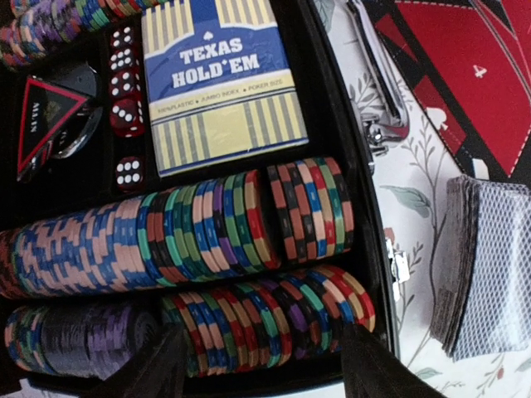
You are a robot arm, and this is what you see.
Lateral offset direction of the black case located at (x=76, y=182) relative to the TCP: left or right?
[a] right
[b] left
[b]
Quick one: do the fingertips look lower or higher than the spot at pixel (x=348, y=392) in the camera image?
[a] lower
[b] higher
[b]
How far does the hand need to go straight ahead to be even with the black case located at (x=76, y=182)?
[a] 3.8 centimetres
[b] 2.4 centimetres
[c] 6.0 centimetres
[c]
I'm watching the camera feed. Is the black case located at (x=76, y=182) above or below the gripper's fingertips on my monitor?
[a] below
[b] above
[b]
